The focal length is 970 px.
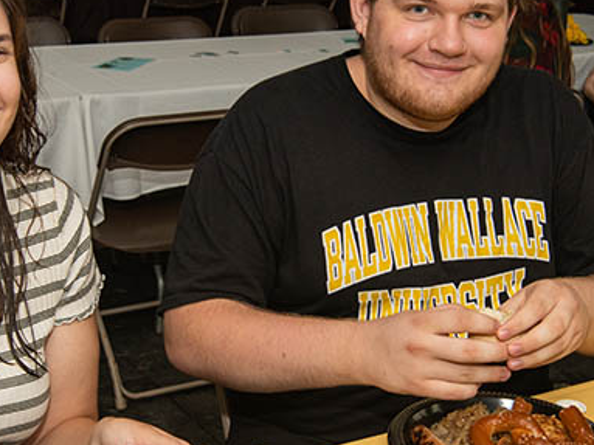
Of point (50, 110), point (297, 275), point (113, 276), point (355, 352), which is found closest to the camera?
point (355, 352)

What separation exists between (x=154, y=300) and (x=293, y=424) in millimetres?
2289

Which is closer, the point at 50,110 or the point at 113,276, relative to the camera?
the point at 50,110

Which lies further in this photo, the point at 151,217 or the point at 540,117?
the point at 151,217

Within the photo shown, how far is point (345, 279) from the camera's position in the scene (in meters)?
1.69

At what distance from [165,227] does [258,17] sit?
2.17 m

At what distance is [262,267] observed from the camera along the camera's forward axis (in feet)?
5.60

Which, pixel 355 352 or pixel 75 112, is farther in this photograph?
pixel 75 112

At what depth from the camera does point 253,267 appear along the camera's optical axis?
5.53ft

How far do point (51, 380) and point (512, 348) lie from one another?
2.41 feet

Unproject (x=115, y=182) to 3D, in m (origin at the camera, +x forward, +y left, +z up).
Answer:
(3.30, 0.62, 0.14)

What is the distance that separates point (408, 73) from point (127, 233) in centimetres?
170

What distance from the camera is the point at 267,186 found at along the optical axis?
5.65 feet

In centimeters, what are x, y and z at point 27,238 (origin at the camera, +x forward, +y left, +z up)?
(154, 43, -3)

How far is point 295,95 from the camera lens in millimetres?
1804

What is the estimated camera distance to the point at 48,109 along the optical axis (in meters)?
3.25

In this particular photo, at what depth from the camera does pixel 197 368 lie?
5.26 feet

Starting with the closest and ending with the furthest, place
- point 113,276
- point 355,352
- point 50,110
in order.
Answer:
point 355,352, point 50,110, point 113,276

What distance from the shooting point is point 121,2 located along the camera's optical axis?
6228mm

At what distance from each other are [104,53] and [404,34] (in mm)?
2642

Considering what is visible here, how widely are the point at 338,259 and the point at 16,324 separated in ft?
1.84

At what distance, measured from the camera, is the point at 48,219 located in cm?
158

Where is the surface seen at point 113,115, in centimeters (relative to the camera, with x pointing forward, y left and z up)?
(340, 65, 38)
